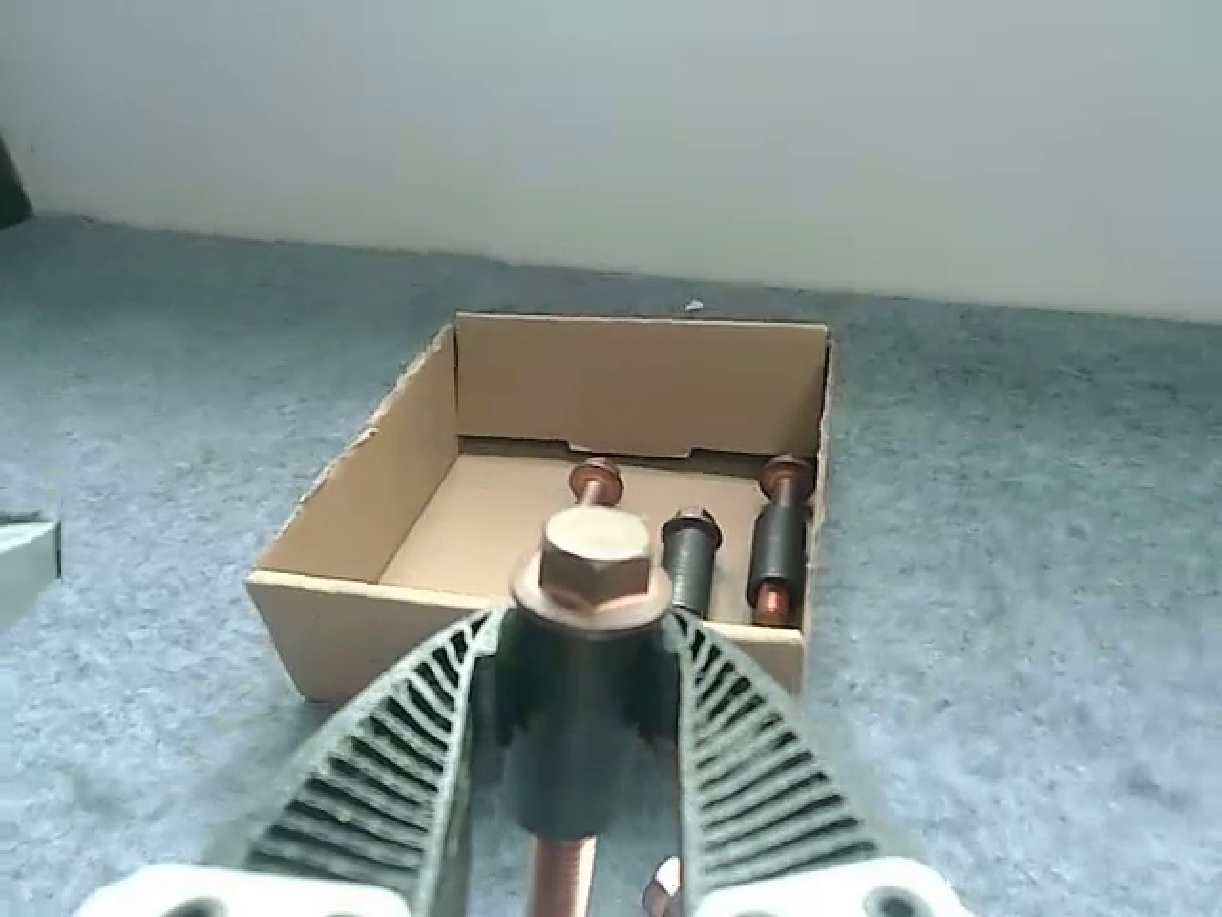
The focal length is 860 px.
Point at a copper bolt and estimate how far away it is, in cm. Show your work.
Pixel: (596, 482)
Endpoints: (569, 481), (621, 481)
Size in the image = 621 - 569 = 52 px
Actual size ~ 1.9 cm
Depth = focal length * actual size / size in the image = 860 * 1.9 / 52 = 31.4 cm
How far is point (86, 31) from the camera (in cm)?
54.7
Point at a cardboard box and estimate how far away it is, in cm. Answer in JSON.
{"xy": [409, 535], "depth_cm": 32.3}
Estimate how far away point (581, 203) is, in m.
0.486
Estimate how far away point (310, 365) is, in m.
0.441
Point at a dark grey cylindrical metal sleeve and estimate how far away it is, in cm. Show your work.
Pixel: (566, 682)
Endpoints: (498, 719), (634, 737)
Size in the image = sqrt((634 - 498)**2 + (737 - 719)**2) = 137 px
Actual size ~ 1.9 cm
Depth = focal length * actual size / size in the image = 860 * 1.9 / 137 = 11.9 cm
